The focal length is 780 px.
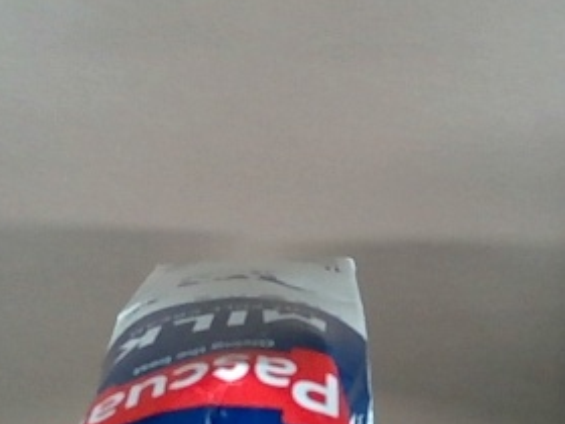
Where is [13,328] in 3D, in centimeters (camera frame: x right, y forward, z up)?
(-14.1, 40.5, -6.1)

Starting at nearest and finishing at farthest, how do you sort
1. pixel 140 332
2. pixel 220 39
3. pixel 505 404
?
pixel 140 332 → pixel 220 39 → pixel 505 404

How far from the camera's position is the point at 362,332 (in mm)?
168

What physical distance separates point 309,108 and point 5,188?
0.16 m

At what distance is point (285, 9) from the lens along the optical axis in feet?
1.25

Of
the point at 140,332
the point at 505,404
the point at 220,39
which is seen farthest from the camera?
the point at 505,404

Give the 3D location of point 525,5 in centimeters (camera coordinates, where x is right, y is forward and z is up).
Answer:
(11.4, 37.9, 9.6)

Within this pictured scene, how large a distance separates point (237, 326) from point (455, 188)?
0.27m

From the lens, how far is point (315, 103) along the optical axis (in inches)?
15.23

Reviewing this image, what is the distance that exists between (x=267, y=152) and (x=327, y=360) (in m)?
0.26

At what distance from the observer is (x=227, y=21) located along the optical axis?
1.250 ft

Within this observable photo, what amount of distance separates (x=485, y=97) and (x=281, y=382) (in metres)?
0.29

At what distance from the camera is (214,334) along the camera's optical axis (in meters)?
0.14

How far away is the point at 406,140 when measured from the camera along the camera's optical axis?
389mm

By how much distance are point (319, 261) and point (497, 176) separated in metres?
0.10

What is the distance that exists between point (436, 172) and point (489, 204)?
0.03 metres

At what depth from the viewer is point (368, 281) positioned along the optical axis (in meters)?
0.40

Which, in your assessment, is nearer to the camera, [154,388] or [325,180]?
[154,388]

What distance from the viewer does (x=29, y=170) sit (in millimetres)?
393

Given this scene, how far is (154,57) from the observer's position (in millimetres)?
384

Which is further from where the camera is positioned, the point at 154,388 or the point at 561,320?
the point at 561,320

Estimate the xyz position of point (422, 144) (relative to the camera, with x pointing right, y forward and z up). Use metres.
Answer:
(0.069, 0.389, 0.032)
